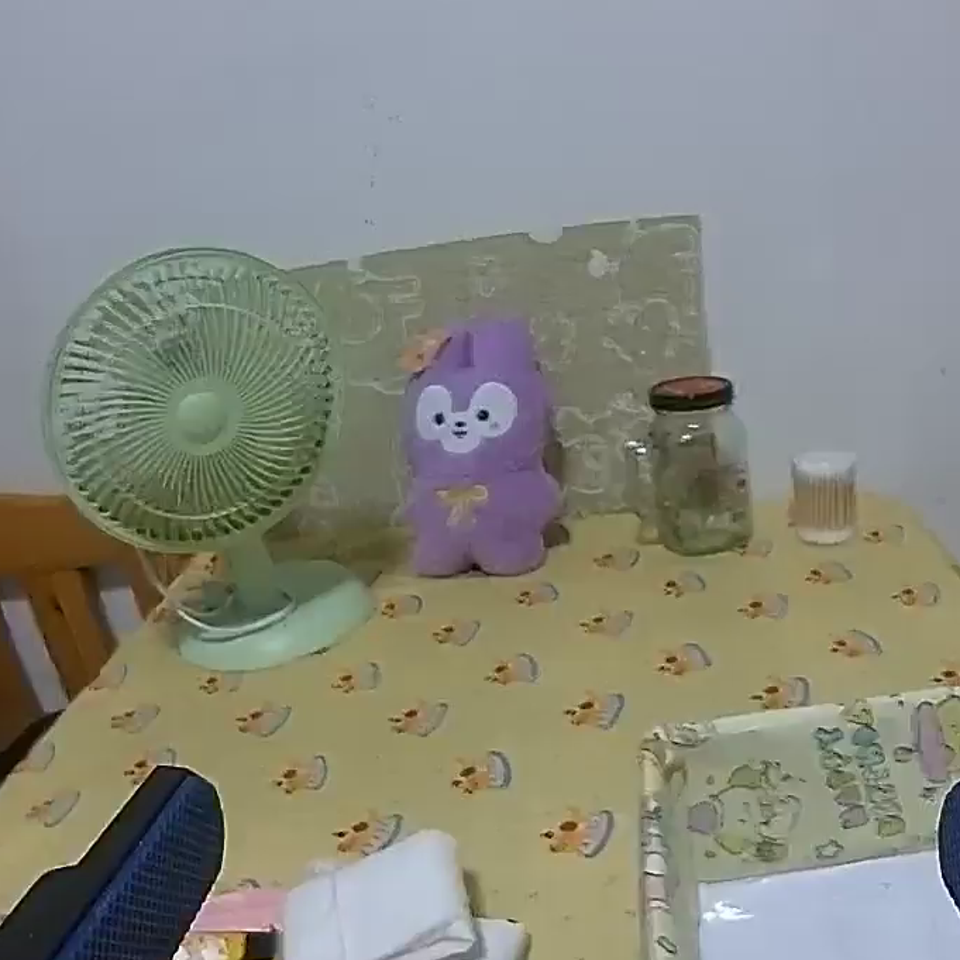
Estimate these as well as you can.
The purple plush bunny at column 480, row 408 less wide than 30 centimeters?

Yes

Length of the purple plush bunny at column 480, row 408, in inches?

Roughly 9 inches at its longest.

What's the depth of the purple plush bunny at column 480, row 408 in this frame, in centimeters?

Maybe 74 centimeters.

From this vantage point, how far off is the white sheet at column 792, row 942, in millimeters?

The white sheet at column 792, row 942 sits about 333 millimeters away.

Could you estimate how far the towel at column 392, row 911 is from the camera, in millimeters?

333 millimeters from the camera.

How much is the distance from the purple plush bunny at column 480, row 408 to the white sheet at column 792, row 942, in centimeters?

About 52 centimeters.

